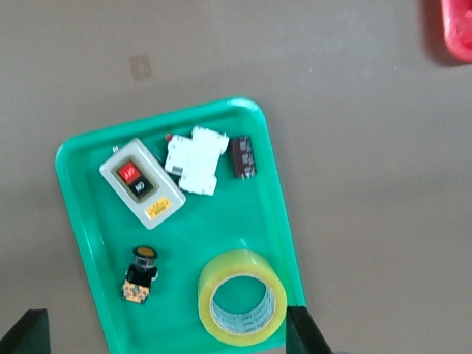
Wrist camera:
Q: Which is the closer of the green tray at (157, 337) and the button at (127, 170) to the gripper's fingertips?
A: The button
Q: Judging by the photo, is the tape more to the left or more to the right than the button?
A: Right
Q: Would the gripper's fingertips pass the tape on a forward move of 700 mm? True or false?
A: True
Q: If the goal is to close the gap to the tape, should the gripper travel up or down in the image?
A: Down
